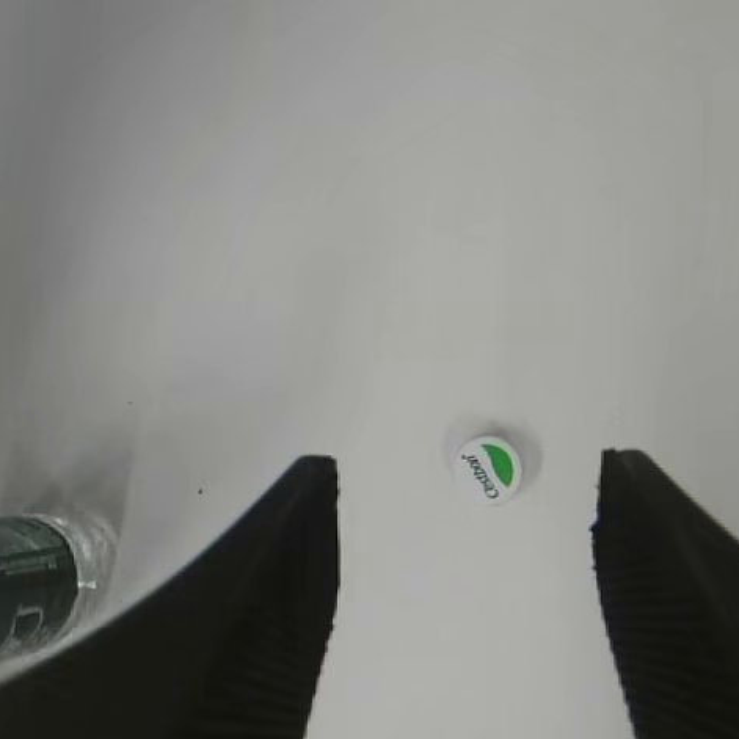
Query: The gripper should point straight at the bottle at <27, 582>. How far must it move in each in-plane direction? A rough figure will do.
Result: left 17cm, down 13cm
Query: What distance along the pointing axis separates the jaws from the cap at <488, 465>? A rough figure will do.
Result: roughly 19cm
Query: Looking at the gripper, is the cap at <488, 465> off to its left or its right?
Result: right
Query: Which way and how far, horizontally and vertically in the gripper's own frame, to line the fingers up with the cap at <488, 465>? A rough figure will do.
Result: right 1cm, down 11cm
